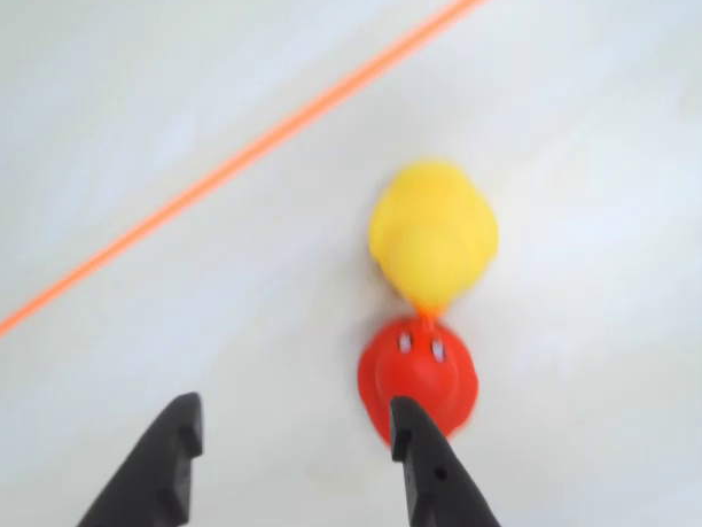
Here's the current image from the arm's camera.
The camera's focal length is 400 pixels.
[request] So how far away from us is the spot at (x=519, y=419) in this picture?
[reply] about 0.167 m
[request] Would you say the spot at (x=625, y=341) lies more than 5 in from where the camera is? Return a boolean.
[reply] true
